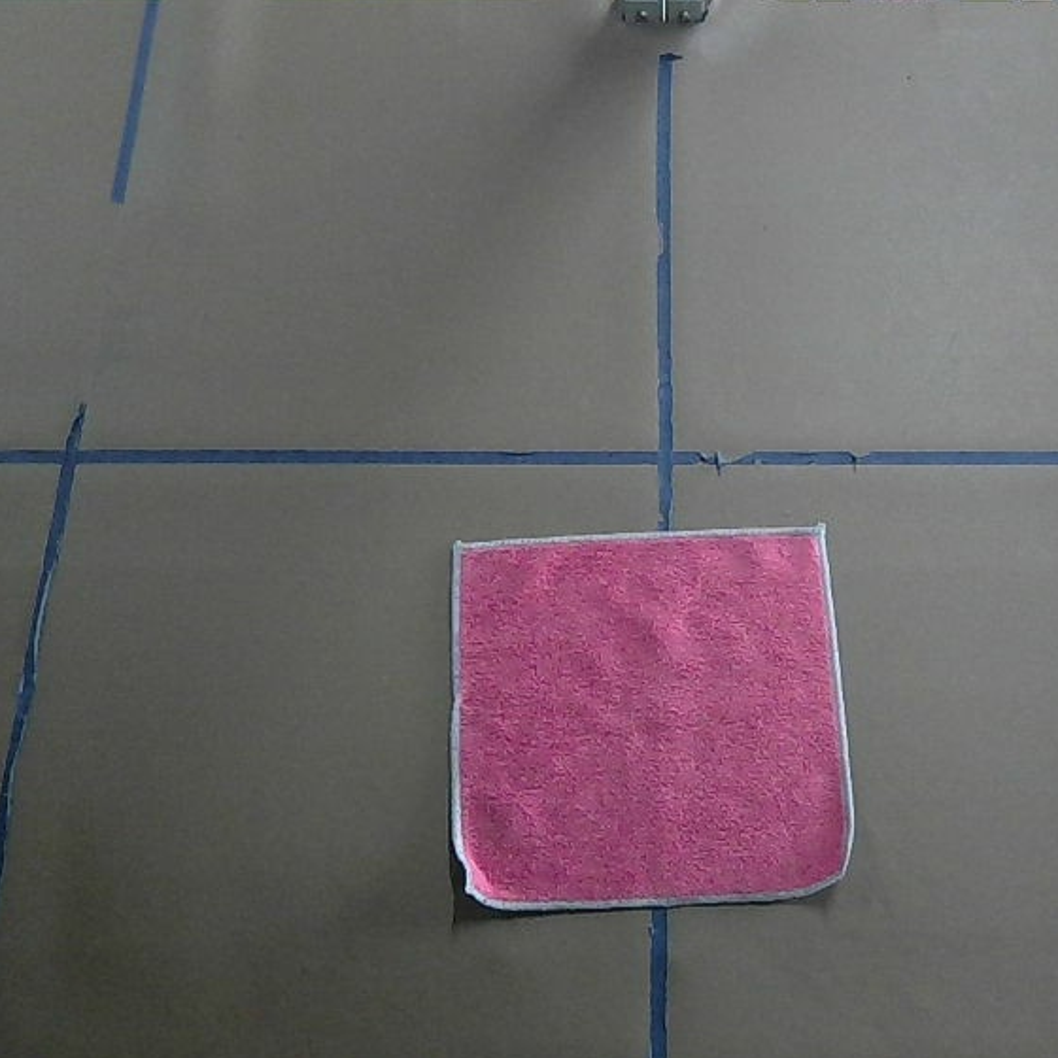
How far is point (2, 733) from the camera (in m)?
0.824
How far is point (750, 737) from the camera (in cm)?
82.4
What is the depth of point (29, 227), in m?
0.960
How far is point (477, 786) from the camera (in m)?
0.810
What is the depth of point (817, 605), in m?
0.856
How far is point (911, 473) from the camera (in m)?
0.893
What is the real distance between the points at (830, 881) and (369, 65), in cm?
70.7
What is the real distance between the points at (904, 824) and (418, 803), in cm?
29.8
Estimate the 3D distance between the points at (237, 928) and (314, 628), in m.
0.192
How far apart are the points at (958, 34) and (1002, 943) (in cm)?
69.4
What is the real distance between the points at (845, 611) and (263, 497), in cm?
39.6
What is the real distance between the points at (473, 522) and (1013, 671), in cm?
36.7
